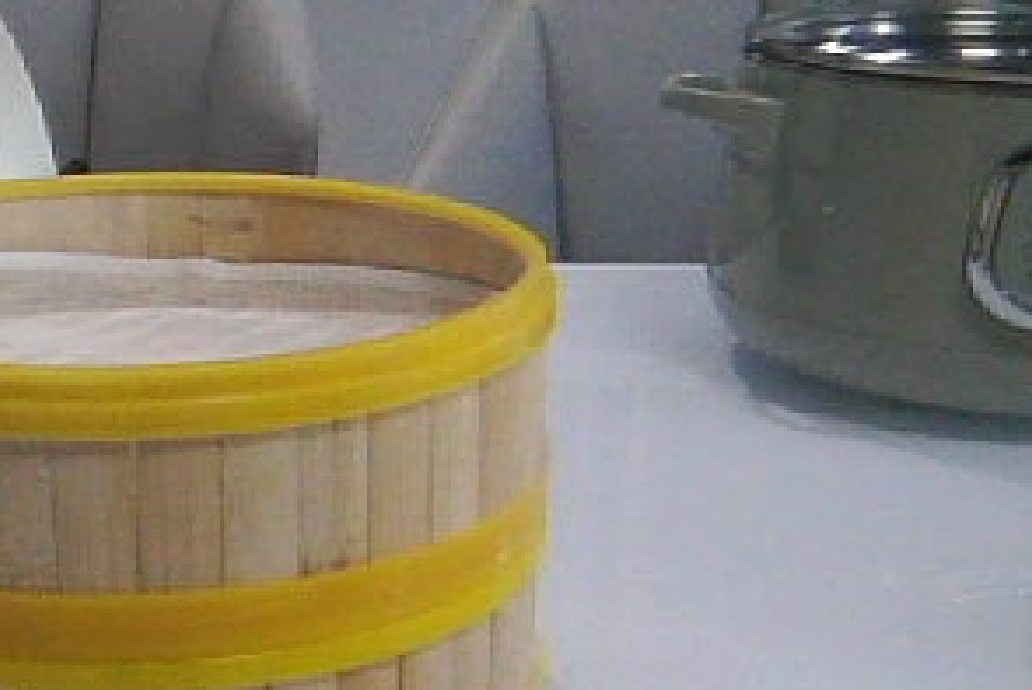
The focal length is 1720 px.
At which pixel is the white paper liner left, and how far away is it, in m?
(26, 302), 0.541 m
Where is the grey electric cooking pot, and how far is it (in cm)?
(890, 243), 66.8 cm
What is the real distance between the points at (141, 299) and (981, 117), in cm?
32.8
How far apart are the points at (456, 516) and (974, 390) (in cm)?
36.1
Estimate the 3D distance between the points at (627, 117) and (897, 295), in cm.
45.3
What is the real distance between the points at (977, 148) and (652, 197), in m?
0.450
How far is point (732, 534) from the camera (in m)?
0.608
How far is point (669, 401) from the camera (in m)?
0.748
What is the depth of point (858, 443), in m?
0.696
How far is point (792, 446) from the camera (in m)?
0.697
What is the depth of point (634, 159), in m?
1.082
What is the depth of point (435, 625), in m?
0.403
